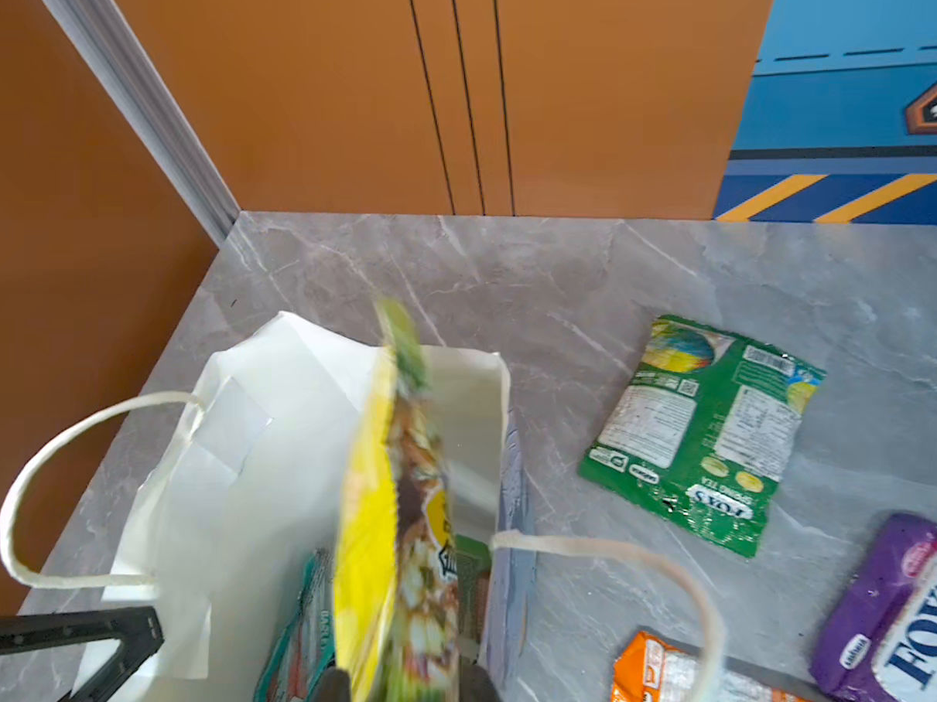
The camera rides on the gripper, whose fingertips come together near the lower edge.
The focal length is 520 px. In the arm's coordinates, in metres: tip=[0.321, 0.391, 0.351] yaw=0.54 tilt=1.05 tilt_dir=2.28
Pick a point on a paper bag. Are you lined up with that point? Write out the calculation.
Paper bag: at (240, 429)
Spot straight below the gripper: (396, 694)
Offset right in the image ≈ -0.113 m
Offset up in the image ≈ 0.121 m
Image right, in the arm's axes = (cos(yaw), sin(yaw)) = (cos(0.54), sin(0.54)) = (0.858, 0.514)
Image up, in the arm's axes = (-sin(yaw), cos(yaw)) = (-0.514, 0.858)
Move = offset right * image right + offset up * image up = -0.113 * (0.858, 0.514) + 0.121 * (-0.514, 0.858) = (-0.159, 0.046) m
Target = tip + move = (0.321, 0.391) + (-0.159, 0.046) = (0.162, 0.437) m
Length of the move = sqrt((-0.159)^2 + 0.046^2) = 0.166 m
Lined up (within 0.02 m)? 0.166 >= 0.02, so no
